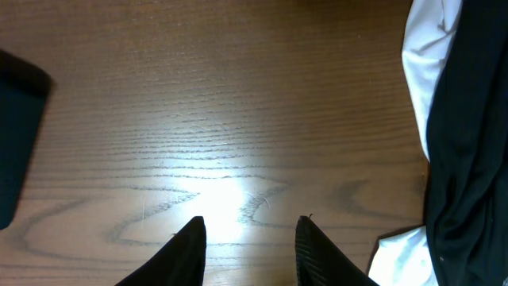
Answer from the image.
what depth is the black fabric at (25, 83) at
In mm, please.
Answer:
209
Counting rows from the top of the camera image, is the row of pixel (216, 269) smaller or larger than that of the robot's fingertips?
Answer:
larger
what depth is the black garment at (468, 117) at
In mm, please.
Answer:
218
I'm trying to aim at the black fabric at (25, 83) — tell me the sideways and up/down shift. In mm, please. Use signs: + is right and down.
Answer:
[-186, -28]
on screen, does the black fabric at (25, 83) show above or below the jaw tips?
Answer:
above
